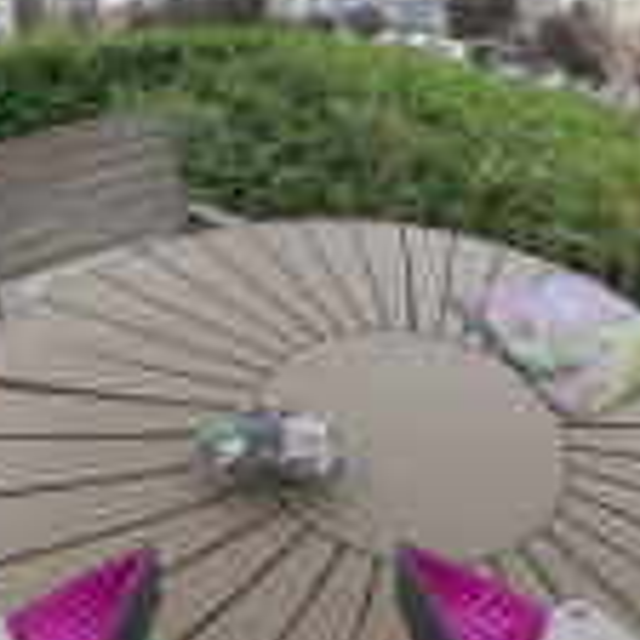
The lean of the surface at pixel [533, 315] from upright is 90 deg.
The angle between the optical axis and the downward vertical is 58 deg.
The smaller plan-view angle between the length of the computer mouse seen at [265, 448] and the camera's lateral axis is 4 deg.
